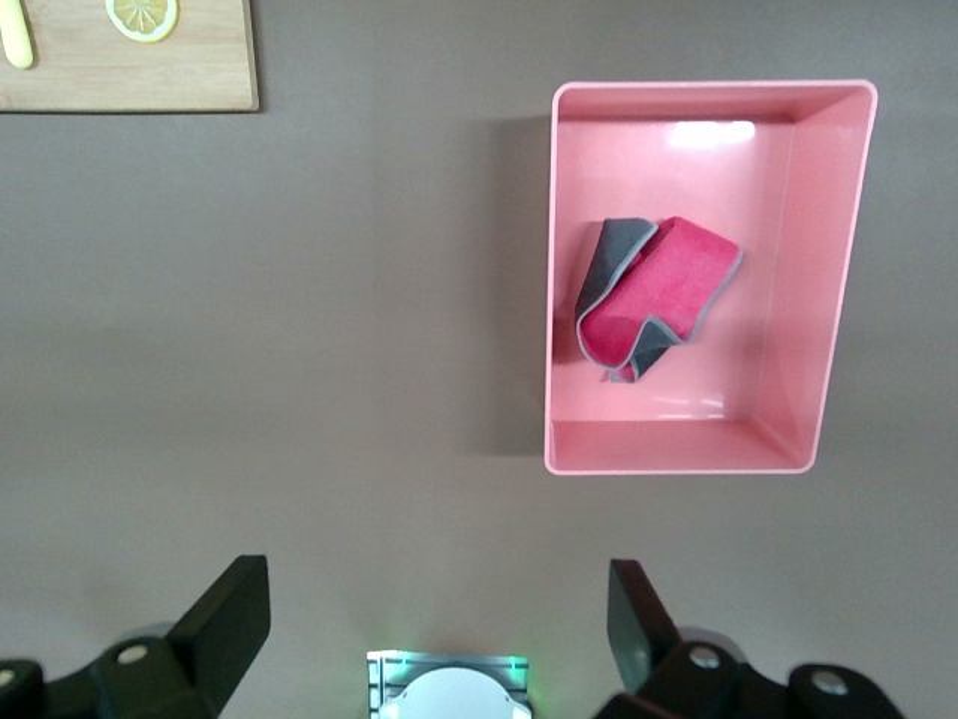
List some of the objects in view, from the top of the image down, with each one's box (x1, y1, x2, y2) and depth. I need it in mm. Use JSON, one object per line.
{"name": "wooden cutting board", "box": [0, 0, 259, 112], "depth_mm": 503}
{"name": "pink plastic bin", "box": [545, 81, 877, 475], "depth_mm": 535}
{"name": "pink gray cloth", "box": [575, 217, 742, 382], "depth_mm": 537}

